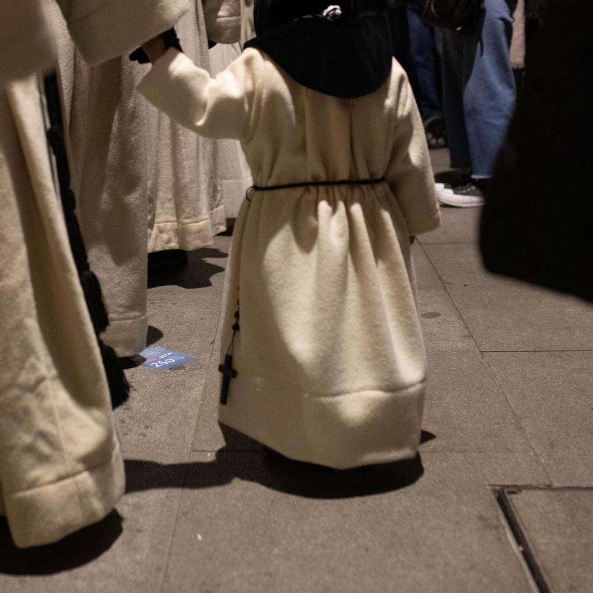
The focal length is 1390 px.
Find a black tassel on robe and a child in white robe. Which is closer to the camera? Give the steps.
Black tassel on robe: pixel (78, 244), depth ~ 230.3 cm
Child in white robe: pixel (314, 209), depth ~ 256.9 cm
Compare the depths: 230.3 < 256.9
Answer: black tassel on robe
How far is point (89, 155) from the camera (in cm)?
314.9
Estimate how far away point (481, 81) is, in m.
4.854
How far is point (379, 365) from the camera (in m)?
2.498
